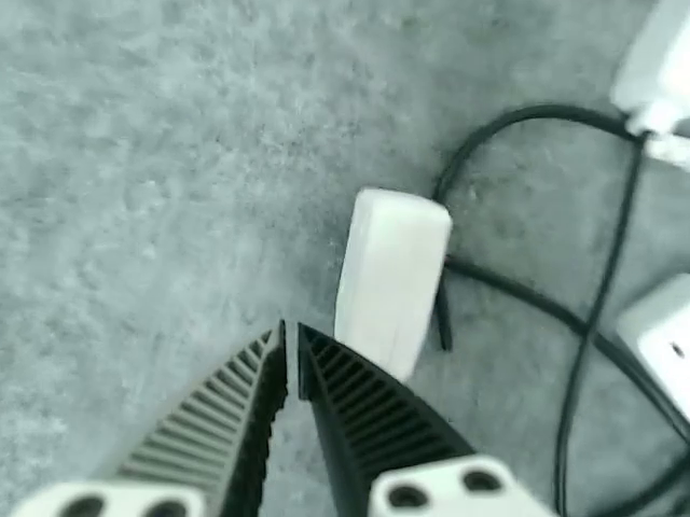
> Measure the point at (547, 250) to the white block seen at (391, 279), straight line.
63 millimetres
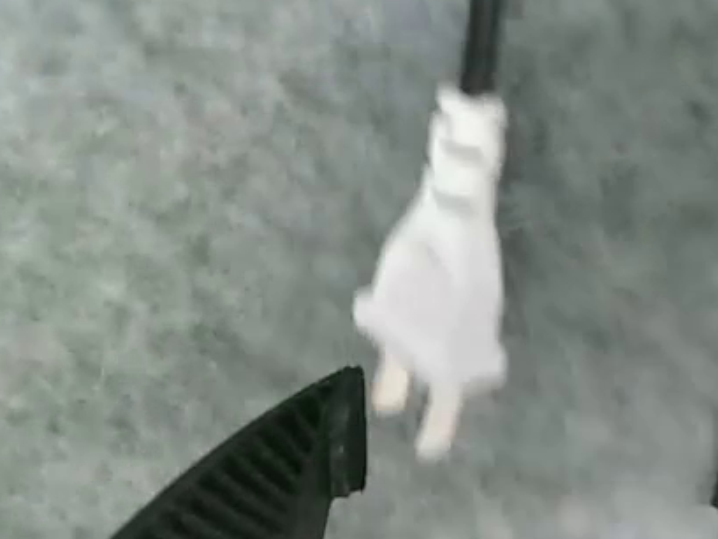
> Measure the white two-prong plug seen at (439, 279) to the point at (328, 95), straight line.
30 millimetres
